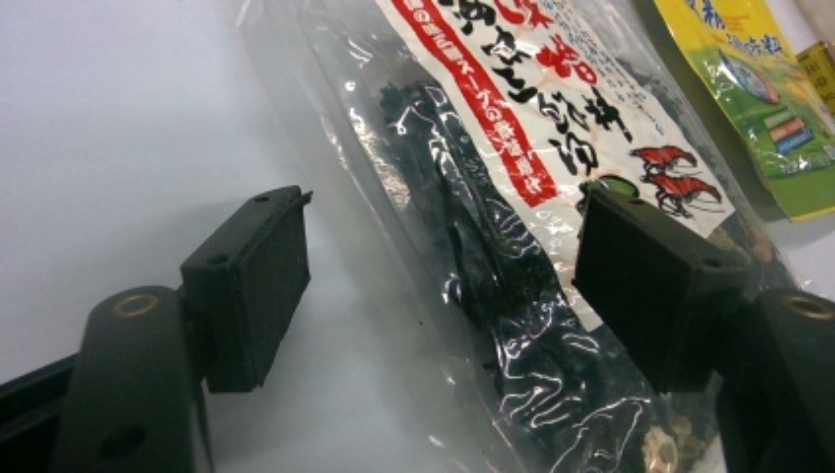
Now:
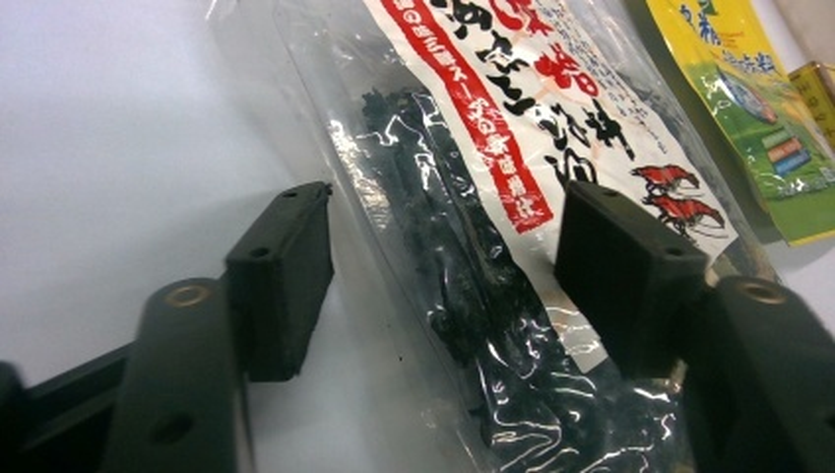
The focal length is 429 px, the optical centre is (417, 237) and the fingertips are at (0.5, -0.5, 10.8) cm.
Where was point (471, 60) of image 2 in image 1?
[477, 54]
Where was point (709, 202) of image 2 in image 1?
[707, 179]
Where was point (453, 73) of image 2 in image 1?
[461, 67]
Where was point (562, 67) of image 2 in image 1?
[562, 58]
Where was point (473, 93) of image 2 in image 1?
[480, 85]
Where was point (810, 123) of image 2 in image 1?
[815, 102]
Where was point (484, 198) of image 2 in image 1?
[494, 177]
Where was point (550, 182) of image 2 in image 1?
[555, 163]
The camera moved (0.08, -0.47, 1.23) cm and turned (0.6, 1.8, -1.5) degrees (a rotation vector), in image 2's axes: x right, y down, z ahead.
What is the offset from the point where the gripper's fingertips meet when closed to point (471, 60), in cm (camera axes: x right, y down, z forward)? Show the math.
Same point in image 1: (477, 54)
Lens distortion: small
Without the rotation = (477, 54) rotated by (-0.6, -1.8, 1.5) degrees = (468, 61)
Disparity in x = 468 - 471 = -3 px, too small to triangulate
Depth by eye ≈ 12.2 cm
Right of the camera = (x - centre x) · depth / focal length = (471 - 417) · 12.2 / 429 = 1.5 cm
Down from the camera = (y - centre y) · depth / focal length = (60 - 237) · 12.2 / 429 = -5.0 cm
Offset = (right, down, depth) - fingertips = (1.5, -5.0, 12.2) - (0.5, -0.5, 10.8) = (1.0, -4.5, 1.4) cm
Between the fingers? no
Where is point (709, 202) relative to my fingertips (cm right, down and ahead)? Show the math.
Same point in image 1: (707, 179)
Lens distortion: small
Without the rotation = (707, 179) rotated by (-0.6, -1.8, 1.5) degrees = (689, 192)
Disparity in x = 689 - 709 = -20 px
Pixels from centre = 689 - 417 = 272 px
Depth = (focal length · move right - pixels from centre · move ahead) / disparity = (429 · 0.08 - 272 · 1.23) / (-20) = (34.32 - 334.56) / (-20) = -300.24 / (-20) = 15.0 cm
Right of the camera = (x - centre x) · depth / focal length = (709 - 417) · 15.0 / 429 = 10.2 cm
Down from the camera = (y - centre y) · depth / focal length = (202 - 237) · 15.0 / 429 = -1.2 cm
Offset = (right, down, depth) - fingertips = (10.2, -1.2, 15.0) - (0.5, -0.5, 10.8) = (9.7, -0.7, 4.2) cm
Between the fingers? no
